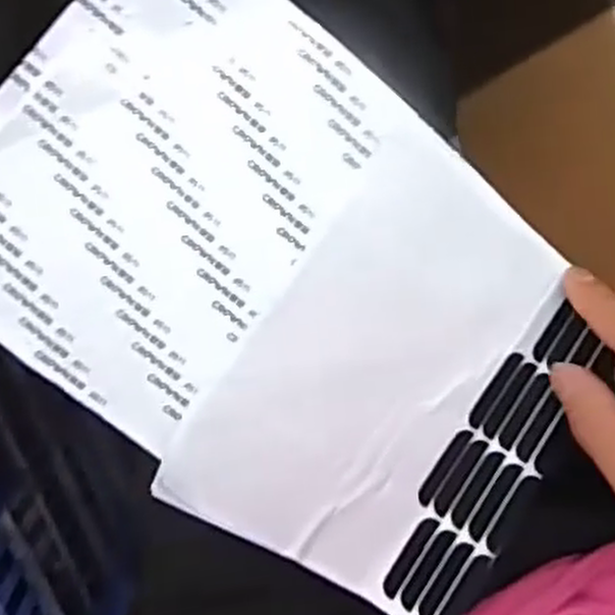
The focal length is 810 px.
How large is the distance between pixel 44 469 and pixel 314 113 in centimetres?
40.2

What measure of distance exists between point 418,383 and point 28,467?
343 mm

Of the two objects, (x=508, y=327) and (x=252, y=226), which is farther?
(x=508, y=327)

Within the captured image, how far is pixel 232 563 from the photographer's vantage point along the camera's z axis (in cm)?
36.5

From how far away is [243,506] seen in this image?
32.3 cm

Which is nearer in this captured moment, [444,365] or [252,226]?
[252,226]

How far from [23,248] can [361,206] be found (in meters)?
0.127

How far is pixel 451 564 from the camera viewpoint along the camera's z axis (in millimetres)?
355

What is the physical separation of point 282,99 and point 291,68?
0.012m

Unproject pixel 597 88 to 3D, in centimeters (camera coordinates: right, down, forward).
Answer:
(23.0, -17.4, 61.7)

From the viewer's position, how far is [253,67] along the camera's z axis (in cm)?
29.2

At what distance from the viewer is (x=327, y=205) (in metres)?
0.306

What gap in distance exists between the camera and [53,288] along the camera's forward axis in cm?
30.9

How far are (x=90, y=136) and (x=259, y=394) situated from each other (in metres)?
0.116

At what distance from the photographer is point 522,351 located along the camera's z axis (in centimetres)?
35.3

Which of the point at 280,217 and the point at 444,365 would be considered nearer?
the point at 280,217

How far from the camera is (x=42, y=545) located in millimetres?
577

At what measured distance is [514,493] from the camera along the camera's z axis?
356mm

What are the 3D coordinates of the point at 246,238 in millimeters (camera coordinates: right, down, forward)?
(-23, -26, 307)

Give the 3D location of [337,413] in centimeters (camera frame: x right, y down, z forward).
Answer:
(1.2, 4.2, 33.2)
